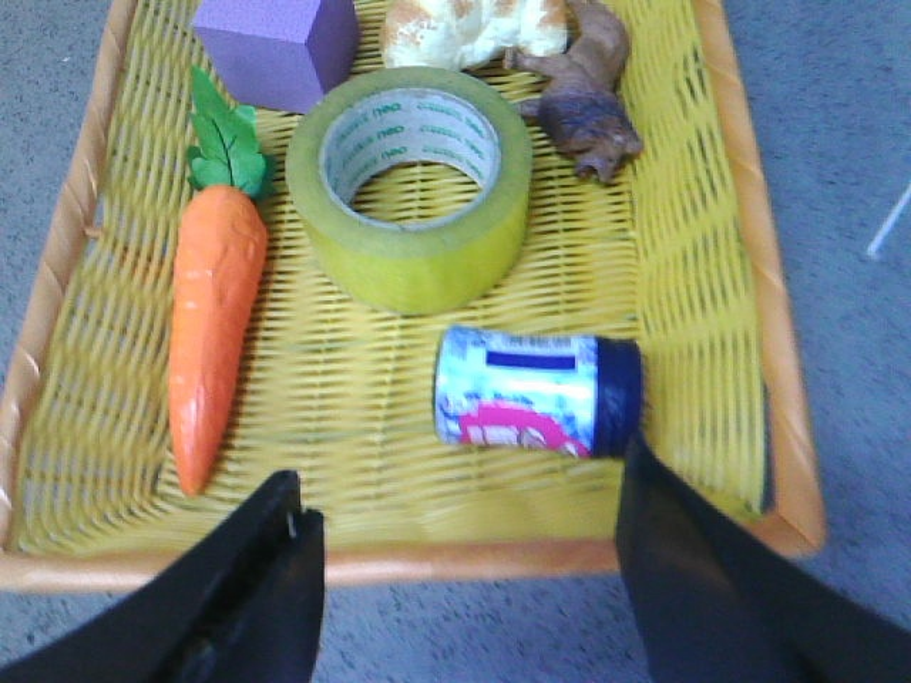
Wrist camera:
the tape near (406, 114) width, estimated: 4 in.
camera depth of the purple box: 14 in.
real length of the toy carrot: 7 in.
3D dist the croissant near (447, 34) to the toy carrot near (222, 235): 6 in.
